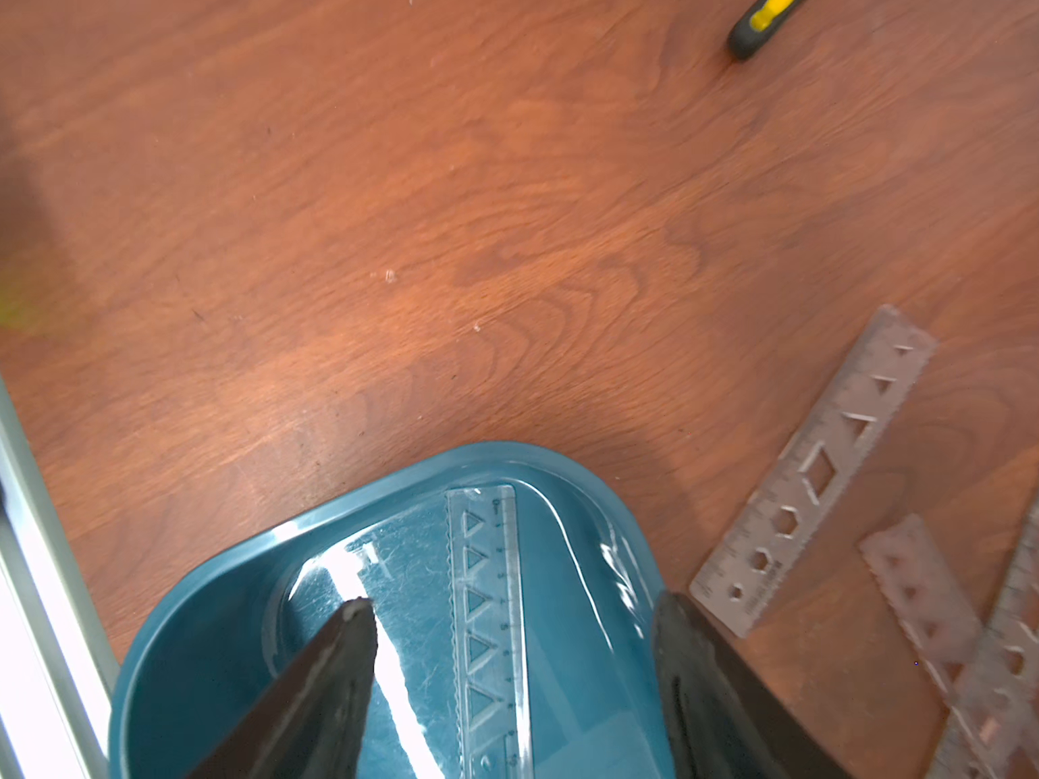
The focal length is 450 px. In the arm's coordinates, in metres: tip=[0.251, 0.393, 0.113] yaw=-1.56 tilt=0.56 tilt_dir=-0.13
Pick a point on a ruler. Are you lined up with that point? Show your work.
Ruler: pixel (785, 510)
Where the gripper would land: (505, 516)
Gap right in the picture ≈ 0.129 m
Gap up in the picture ≈ 0.001 m
Picture right, in the arm's axes = (cos(yaw), sin(yaw)) = (cos(-1.56), sin(-1.56)) = (0.011, -1.000)
Picture up, in the arm's axes = (-sin(yaw), cos(yaw)) = (1.000, 0.011)
Move = gap right × picture right + gap up × picture up = 0.129 × (0.011, -1.000) + 0.001 × (1.000, 0.011) = (0.002, -0.129) m
Goal = tip + move = (0.251, 0.393) + (0.002, -0.129) = (0.253, 0.264) m
Length of the move = √(0.002² + (-0.129)²) = 0.129 m
Lined up (within 0.02 m)? 0.129 ≥ 0.02, so no
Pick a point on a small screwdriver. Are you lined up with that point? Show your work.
Small screwdriver: pixel (780, 1)
Where the gripper would land: (505, 516)
Gap right in the picture ≈ 0.125 m
Gap up in the picture ≈ 0.221 m
Picture right, in the arm's axes = (cos(yaw), sin(yaw)) = (cos(-1.56), sin(-1.56)) = (0.011, -1.000)
Picture up, in the arm's axes = (-sin(yaw), cos(yaw)) = (1.000, 0.011)
Move = gap right × picture right + gap up × picture up = 0.125 × (0.011, -1.000) + 0.221 × (1.000, 0.011) = (0.222, -0.123) m
Goal = tip + move = (0.251, 0.393) + (0.222, -0.123) = (0.473, 0.270) m
Length of the move = √(0.222² + (-0.123)²) = 0.254 m
Lined up (within 0.02 m)? 0.254 ≥ 0.02, so no
